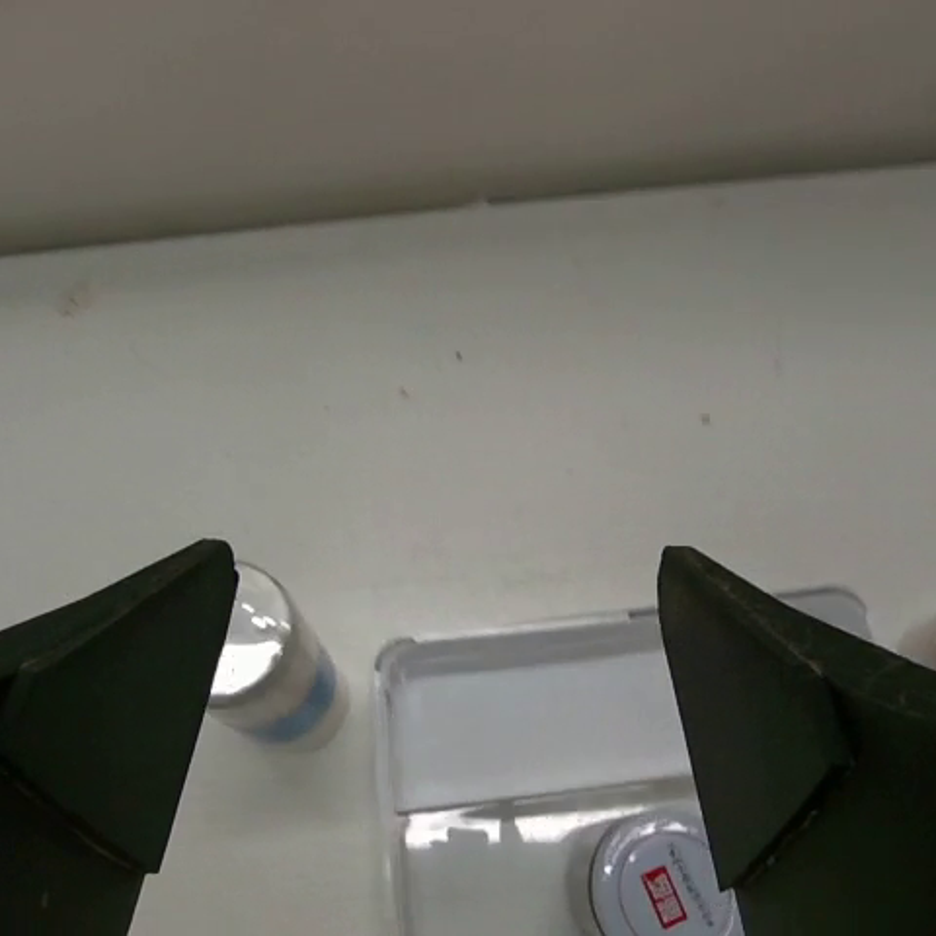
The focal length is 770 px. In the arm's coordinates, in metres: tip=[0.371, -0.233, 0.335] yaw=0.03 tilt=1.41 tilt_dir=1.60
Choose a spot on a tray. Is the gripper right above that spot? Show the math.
Tray: pixel (601, 691)
Where the gripper would land: (438, 788)
Offset right in the image ≈ 0.092 m
Offset up in the image ≈ 0.052 m
Image right, in the arm's axes = (cos(yaw), sin(yaw)) = (cos(0.03), sin(0.03)) = (1.000, 0.030)
Image up, in the arm's axes = (-sin(yaw), cos(yaw)) = (-0.030, 1.000)
Move = offset right × image right + offset up × image up = 0.092 × (1.000, 0.030) + 0.052 × (-0.030, 1.000) = (0.090, 0.055) m
Goal = tip + move = (0.371, -0.233) + (0.090, 0.055) = (0.461, -0.178) m
Distance to move = √(0.090² + 0.055²) = 0.105 m
Lined up (within 0.02 m)? 0.105 ≥ 0.02, so no
